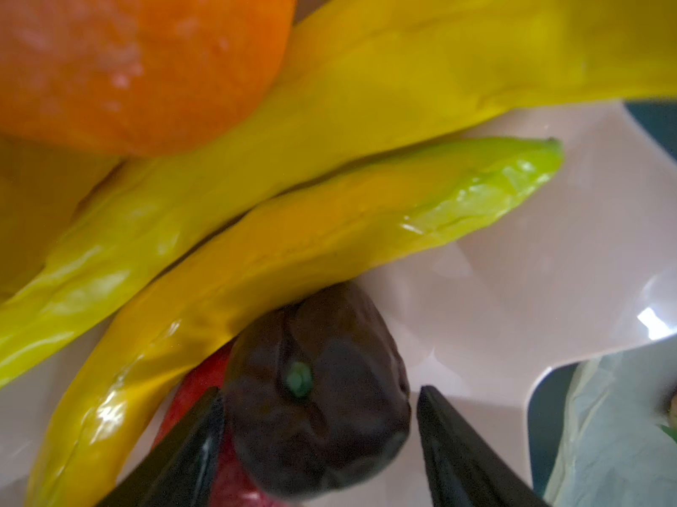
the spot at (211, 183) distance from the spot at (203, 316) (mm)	36
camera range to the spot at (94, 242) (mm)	68
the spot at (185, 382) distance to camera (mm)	95
